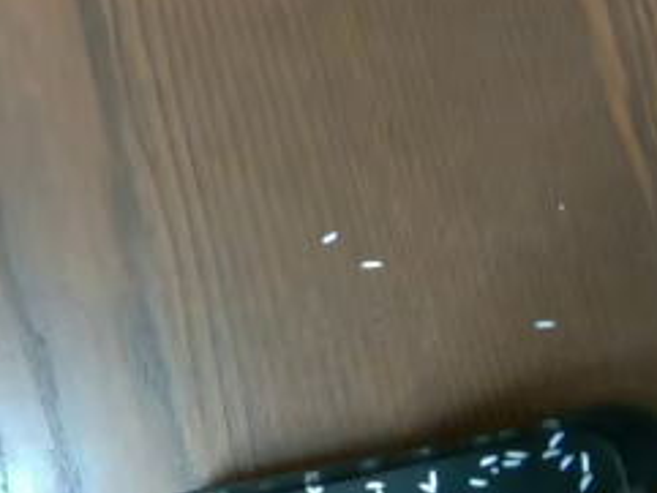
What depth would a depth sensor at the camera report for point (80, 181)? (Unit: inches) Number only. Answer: 13.3
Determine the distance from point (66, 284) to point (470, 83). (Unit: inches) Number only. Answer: 6.9
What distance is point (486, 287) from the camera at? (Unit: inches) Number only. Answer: 13.4
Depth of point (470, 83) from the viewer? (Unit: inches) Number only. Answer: 14.0
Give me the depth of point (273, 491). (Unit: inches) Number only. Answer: 12.5
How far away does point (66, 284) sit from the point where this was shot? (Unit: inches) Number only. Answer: 13.0
